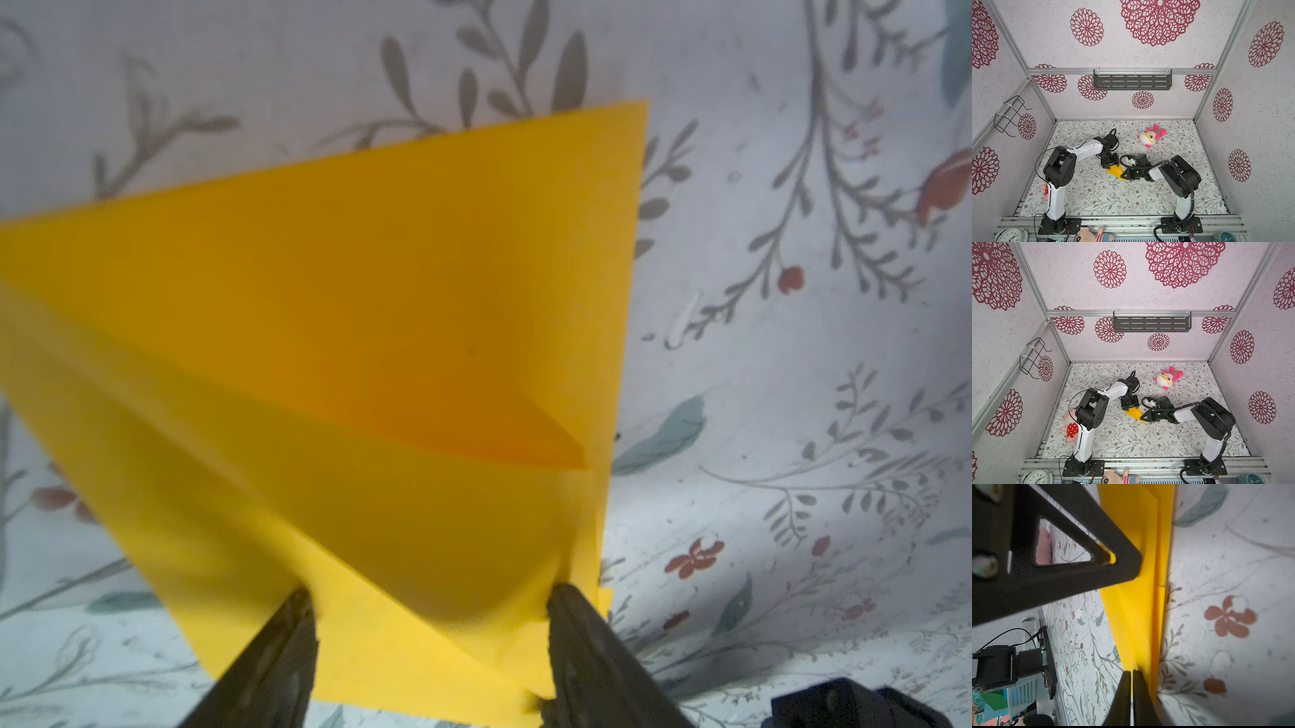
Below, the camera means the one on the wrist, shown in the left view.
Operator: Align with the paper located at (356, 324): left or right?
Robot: left
